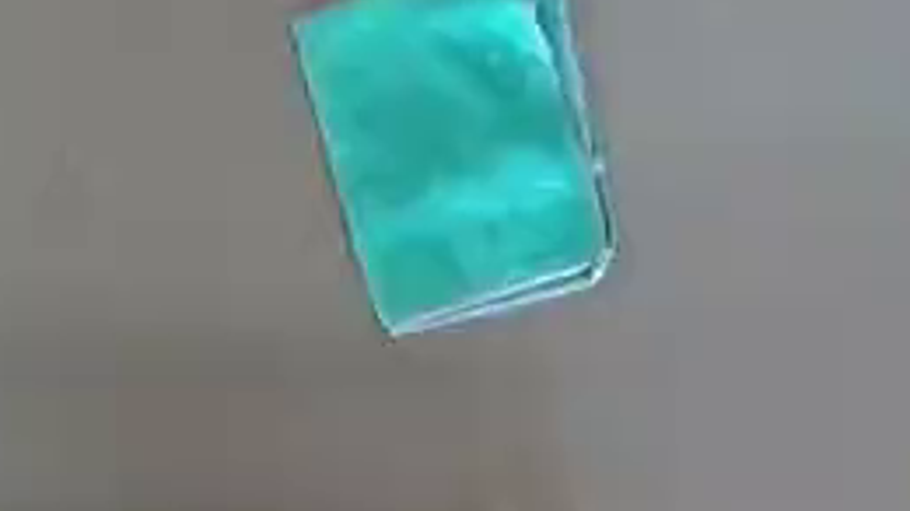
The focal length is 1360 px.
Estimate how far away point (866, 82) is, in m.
0.606
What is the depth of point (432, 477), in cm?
63.5
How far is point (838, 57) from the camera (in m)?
0.605
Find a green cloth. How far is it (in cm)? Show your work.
Location: (449, 89)
Opposite edges: (335, 174), (586, 111)
Apparent size = √((586 - 335)² + (174 - 111)²) = 259 px
Real size ≈ 11.5 cm
Depth = focal length × real size / apparent size = 1360 × 11.5 / 259 = 60.4 cm
